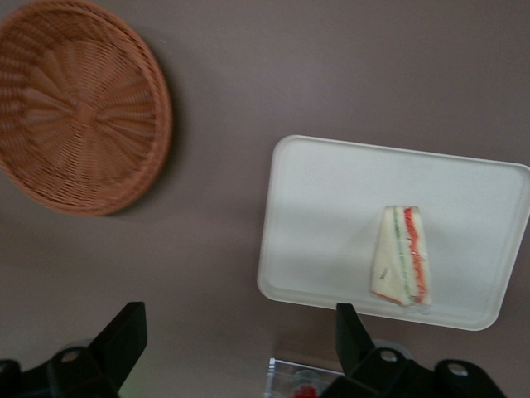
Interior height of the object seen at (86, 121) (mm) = 48
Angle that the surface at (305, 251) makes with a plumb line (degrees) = 89
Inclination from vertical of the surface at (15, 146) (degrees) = 37
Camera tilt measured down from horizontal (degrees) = 77
